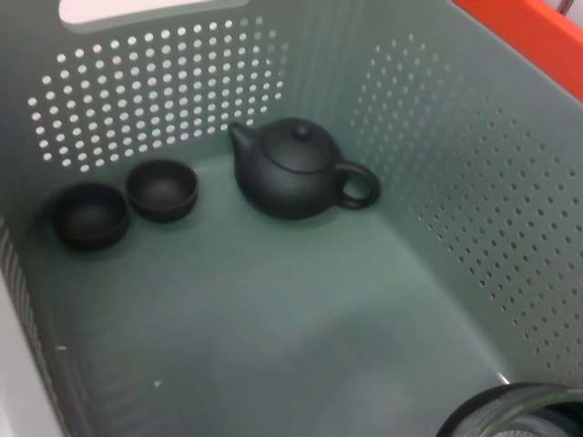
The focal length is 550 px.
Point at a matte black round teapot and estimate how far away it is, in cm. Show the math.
Position in the image: (292, 172)
Opposite edges: (235, 173), (356, 163)
Size in pixels = sqrt((356 - 235)^2 + (173 - 163)^2) = 121 px
Physical size ≈ 8.7 cm
Depth = focal length * physical size / size in pixels = 550 * 8.7 / 121 = 39.5 cm
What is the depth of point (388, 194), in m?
0.41
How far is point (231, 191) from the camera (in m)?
0.41
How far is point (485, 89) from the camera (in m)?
0.30
